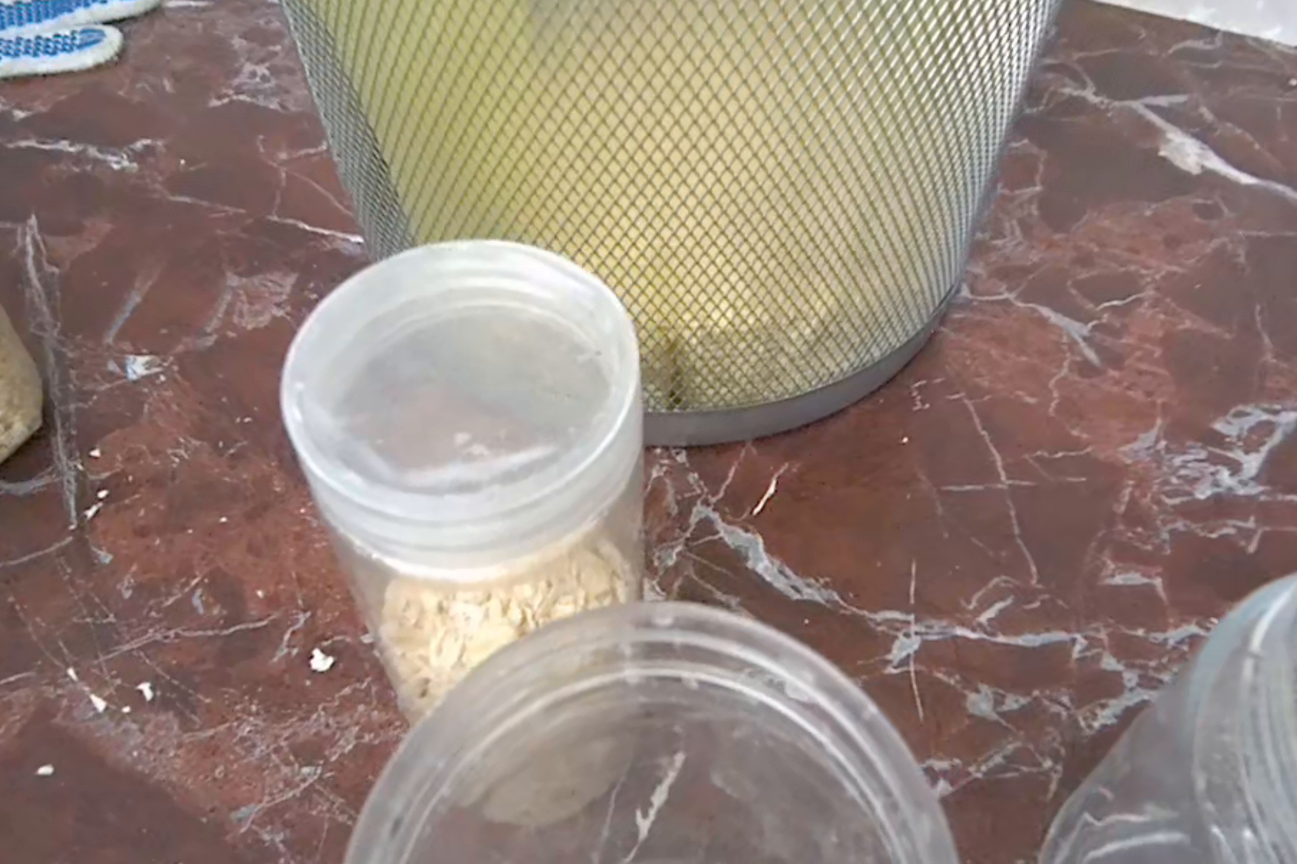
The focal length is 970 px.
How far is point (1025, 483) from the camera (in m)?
0.29
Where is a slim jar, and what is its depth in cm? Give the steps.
Position in the image: (466, 371)
Opposite edges: (325, 521), (639, 390)
Size in pixels = √((639 - 325)² + (521 - 390)²) = 340 px
Actual size ≈ 5.0 cm
Distance from the camera = focal length × actual size / size in pixels = 970 × 5.0 / 340 = 14.3 cm
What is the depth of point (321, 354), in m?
0.15
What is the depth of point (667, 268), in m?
0.24
